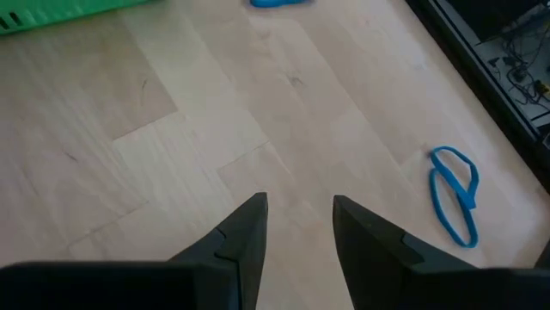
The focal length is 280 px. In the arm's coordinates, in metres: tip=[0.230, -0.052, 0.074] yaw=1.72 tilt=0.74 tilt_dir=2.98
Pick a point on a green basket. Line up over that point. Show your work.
Green basket: at (26, 14)
Where the gripper would land: (257, 225)
Error right in the image ≈ -0.150 m
Error up in the image ≈ 0.116 m
Image right, in the arm's axes = (cos(yaw), sin(yaw)) = (cos(1.72), sin(1.72)) = (-0.149, 0.989)
Image up, in the arm's axes = (-sin(yaw), cos(yaw)) = (-0.989, -0.149)
Move = error right × image right + error up × image up = -0.150 × (-0.149, 0.989) + 0.116 × (-0.989, -0.149) = (-0.092, -0.166) m
New position = tip + move = (0.230, -0.052) + (-0.092, -0.166) = (0.138, -0.218) m
Length of the move = √((-0.092)² + (-0.166)²) = 0.190 m
Lined up before moving (within 0.02 m)? 0.190 ≥ 0.02, so no
